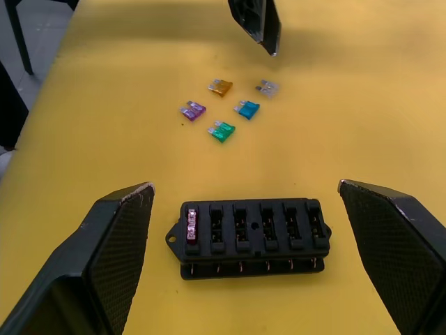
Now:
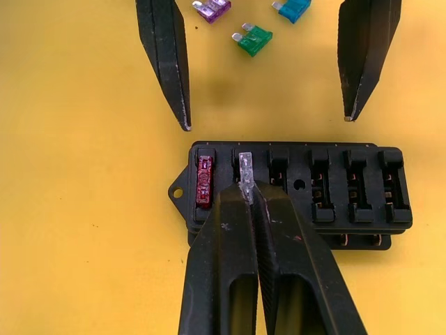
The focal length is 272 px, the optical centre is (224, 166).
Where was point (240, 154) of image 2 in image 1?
[214, 207]
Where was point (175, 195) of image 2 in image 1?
[171, 240]
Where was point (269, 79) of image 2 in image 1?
[234, 158]
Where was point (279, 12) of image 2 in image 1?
[239, 112]
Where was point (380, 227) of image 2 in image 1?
[309, 251]
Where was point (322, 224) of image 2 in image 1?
[271, 251]
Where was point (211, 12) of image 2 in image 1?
[192, 114]
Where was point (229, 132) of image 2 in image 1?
[208, 195]
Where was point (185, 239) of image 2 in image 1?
[178, 273]
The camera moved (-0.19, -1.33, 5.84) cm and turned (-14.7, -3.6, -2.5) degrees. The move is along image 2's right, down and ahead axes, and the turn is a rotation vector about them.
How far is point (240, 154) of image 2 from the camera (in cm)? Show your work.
Match in image 1: (214, 207)
Lens distortion: small
Corrected for the turn = (214, 207) rotated by (14.7, 3.6, 2.5) degrees = (231, 137)
Shift in y = 137 − 154 = -17 px
Pixels from centre = 137 − 166 = -29 px
Depth = (focal length × move down − pixels from centre × move ahead) ÷ shift = (272 × (-1.33) − (-29) × 5.84) ÷ (-17) = (-361.76 − (-169.36)) ÷ (-17) = -192.4 ÷ (-17) = 11.3 cm
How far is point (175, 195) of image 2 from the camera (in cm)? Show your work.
Match in image 1: (171, 240)
Lens distortion: small
Corrected for the turn = (171, 240) rotated by (14.7, 3.6, 2.5) degrees = (189, 166)
Shift in y = 166 − 195 = -29 px
Pixels from centre = 166 − 166 = 0 px
Depth = (focal length × move down − pixels from centre × move ahead) ÷ shift = (272 × (-1.33) − 0 × 5.84) ÷ (-29) = (-361.76 − 0) ÷ (-29) = -361.76 ÷ (-29) = 12.5 cm
